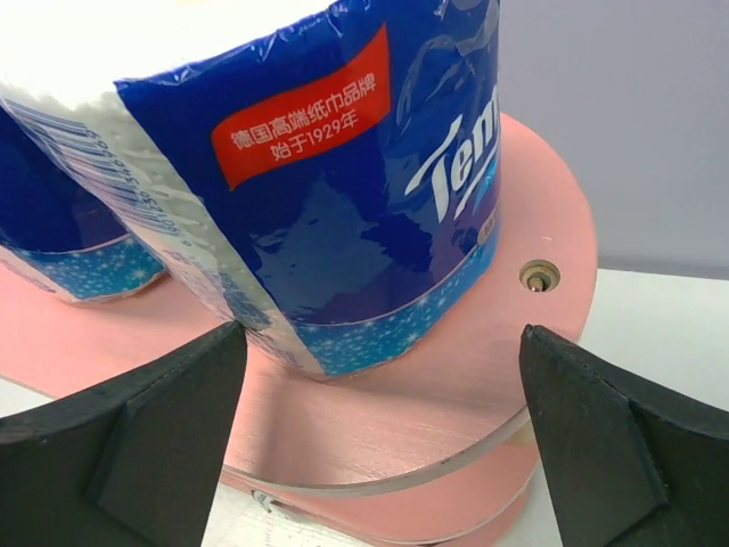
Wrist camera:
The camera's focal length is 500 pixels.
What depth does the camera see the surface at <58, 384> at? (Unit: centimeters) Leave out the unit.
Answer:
18
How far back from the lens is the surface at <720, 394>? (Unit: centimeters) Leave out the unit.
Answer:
45
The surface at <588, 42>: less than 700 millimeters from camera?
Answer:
yes
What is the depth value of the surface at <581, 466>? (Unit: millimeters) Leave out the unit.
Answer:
100
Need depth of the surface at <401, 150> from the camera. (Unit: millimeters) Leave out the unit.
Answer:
95
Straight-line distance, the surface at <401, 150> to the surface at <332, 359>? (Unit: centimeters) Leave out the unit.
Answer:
7
